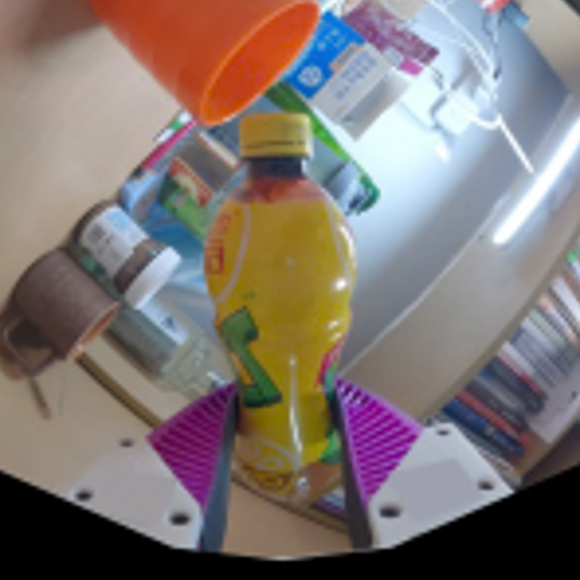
depth of the spot at [495, 197] -> 683 millimeters
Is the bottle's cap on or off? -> On.
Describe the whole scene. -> A gripper with white and purple parts is holding a bottle with a yellow label, and an orange cup is at the top of the view. To the left are a brown mug, a jar with a white lid and other items on a light surface. On the right are a bright strip of light, white cables and a row of books.
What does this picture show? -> A gripper with purple ribbed fingers holds a drink bottle near an orange cup, with a cluttered desk area behind.
How far is the orange cup near [197, 17] from where the picture was taken? -> 90 millimeters
